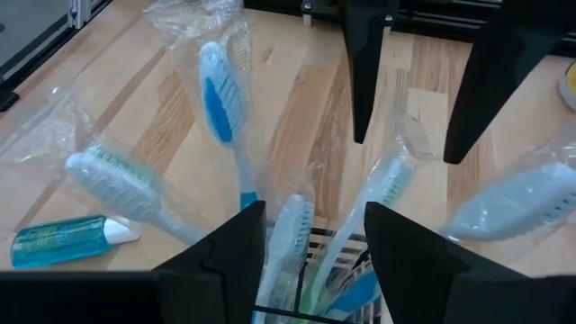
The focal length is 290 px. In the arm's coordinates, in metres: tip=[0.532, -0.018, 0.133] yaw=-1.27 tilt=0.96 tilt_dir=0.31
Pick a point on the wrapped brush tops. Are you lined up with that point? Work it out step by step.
Wrapped brush tops: at (292, 229)
Spot straight below the gripper: (311, 240)
Offset right in the image ≈ -0.009 m
Offset up in the image ≈ 0.003 m
Image right, in the arm's axes = (cos(yaw), sin(yaw)) = (cos(-1.27), sin(-1.27)) = (0.296, -0.955)
Image up, in the arm's axes = (-sin(yaw), cos(yaw)) = (0.955, 0.296)
Move = offset right * image right + offset up * image up = -0.009 * (0.296, -0.955) + 0.003 * (0.955, 0.296) = (0.000, 0.009) m
New position = tip + move = (0.532, -0.018) + (0.000, 0.009) = (0.532, -0.009) m
Distance to move = sqrt(0.000^2 + 0.009^2) = 0.009 m
Lined up (within 0.02 m)? 0.009 < 0.02, so yes
